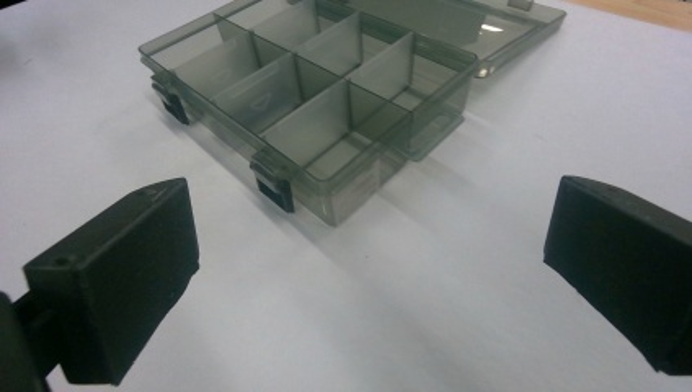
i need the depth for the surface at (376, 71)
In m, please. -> Around 0.222 meters.
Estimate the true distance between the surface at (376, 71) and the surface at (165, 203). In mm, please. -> The distance is about 176 millimeters.
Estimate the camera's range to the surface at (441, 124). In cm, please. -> Depth: 22.2 centimeters.
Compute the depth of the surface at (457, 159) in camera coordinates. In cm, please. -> It's roughly 21.6 centimeters from the lens.
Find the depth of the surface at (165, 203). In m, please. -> Maybe 0.076 meters.
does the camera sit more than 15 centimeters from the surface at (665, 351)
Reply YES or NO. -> NO
